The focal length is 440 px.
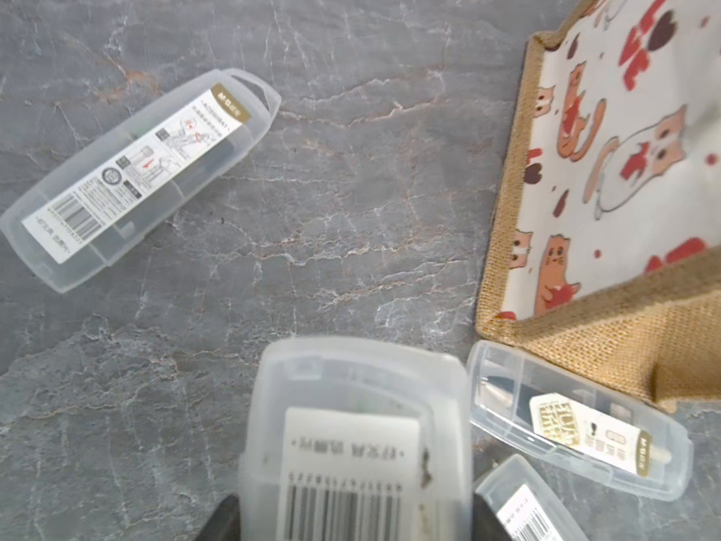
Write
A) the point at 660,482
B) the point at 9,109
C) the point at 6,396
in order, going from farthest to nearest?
1. the point at 660,482
2. the point at 9,109
3. the point at 6,396

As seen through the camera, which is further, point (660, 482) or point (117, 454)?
point (660, 482)

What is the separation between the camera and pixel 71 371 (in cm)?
18.9

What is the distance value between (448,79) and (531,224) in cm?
10.7

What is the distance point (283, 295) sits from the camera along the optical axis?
0.223 meters

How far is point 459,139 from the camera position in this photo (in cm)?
27.9

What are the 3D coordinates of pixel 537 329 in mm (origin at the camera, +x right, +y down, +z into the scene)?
(88, 27, 221)

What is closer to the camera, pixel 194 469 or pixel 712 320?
pixel 194 469

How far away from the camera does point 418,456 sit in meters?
0.077

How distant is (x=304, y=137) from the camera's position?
9.84 inches

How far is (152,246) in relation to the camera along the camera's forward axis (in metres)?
0.212

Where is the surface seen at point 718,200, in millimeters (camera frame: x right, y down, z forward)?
(114, -21, 141)

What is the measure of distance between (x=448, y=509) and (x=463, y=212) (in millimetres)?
207

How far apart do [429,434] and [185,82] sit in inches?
8.32

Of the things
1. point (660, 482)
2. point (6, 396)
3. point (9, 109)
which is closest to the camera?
point (6, 396)

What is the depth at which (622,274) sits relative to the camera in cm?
17.4

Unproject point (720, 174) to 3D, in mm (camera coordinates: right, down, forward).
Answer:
(115, -29, 141)

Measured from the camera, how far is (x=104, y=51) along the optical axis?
0.760 ft

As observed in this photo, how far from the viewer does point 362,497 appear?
0.075 m

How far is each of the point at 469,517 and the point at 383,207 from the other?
0.188 m

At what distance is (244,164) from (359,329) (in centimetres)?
10.4

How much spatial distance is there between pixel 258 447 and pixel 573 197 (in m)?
0.200

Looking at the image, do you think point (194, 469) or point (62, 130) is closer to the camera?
point (194, 469)
